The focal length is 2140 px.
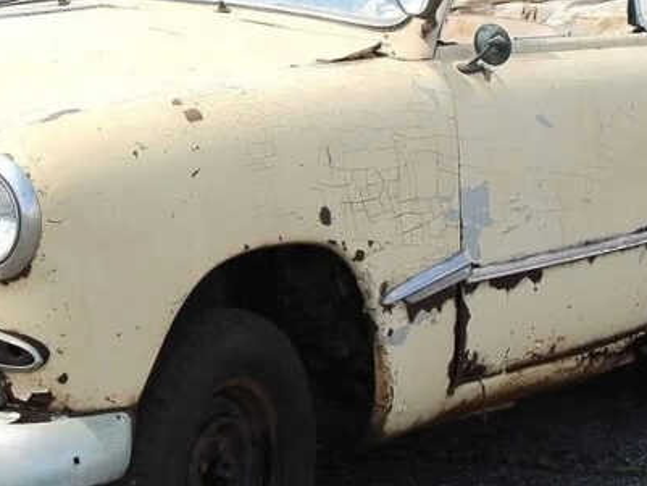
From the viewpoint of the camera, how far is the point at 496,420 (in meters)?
6.44

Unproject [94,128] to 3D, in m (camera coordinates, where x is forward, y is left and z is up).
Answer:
(4.26, 0.46, 0.23)

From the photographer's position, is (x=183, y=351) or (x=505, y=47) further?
(x=505, y=47)

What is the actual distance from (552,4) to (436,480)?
1.79m

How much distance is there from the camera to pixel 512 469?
5949 millimetres

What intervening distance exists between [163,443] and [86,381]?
9.9 inches

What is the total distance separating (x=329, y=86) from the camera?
4.86 meters

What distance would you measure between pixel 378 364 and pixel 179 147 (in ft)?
2.76

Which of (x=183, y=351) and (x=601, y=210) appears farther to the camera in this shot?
(x=601, y=210)

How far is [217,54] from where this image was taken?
5.02m

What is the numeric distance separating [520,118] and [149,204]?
54.7 inches

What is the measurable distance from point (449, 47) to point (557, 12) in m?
1.50

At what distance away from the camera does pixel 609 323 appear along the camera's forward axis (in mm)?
5673

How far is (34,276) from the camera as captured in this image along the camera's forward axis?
4100 millimetres

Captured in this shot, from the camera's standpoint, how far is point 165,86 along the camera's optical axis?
459cm

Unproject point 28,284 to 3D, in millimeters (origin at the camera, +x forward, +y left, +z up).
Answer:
(4100, 567, -81)

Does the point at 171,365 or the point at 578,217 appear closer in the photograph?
the point at 171,365

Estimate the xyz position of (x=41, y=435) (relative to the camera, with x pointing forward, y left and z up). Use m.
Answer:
(4.07, 0.54, -0.37)

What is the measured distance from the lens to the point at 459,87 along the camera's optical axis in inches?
204

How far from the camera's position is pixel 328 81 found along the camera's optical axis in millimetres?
4884

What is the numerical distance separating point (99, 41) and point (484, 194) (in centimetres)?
100
